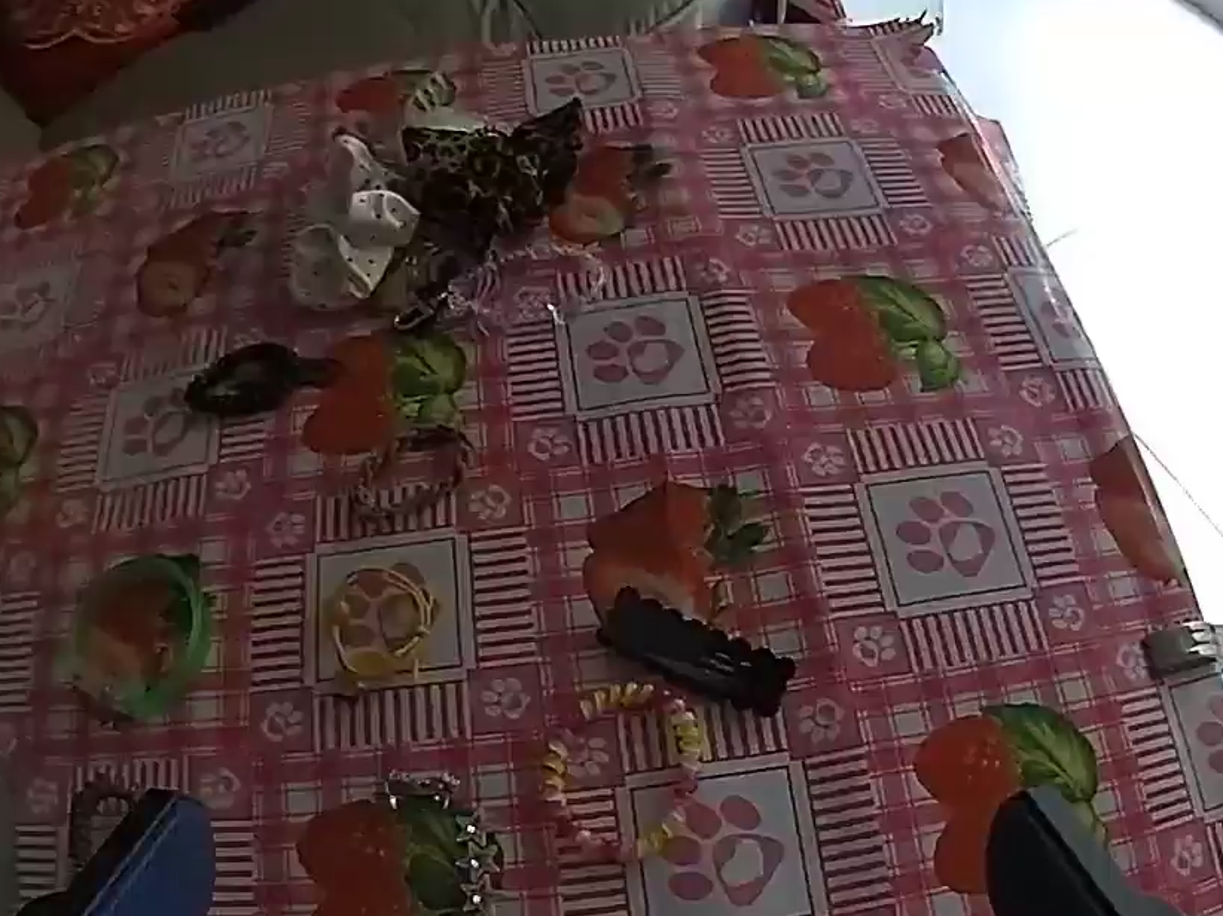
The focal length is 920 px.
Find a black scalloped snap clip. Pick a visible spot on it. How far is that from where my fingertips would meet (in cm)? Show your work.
Where the fingertips would meet: pixel (603, 791), depth: about 12.9 cm
Black scalloped snap clip: pixel (723, 668), depth: about 36.9 cm
Forward = object depth - fingertip depth = 36.9 - 12.9 = 24.0 cm
Right of the fingertips: about 5.1 cm
Down from the fingertips: about 1.6 cm
Distance = sqrt(forward^2 + right^2 + down^2) = sqrt(24.0^2 + 5.1^2 + 1.6^2) = 24.6 cm
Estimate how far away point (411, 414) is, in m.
0.444
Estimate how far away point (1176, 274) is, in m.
1.241
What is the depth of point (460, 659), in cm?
38.4
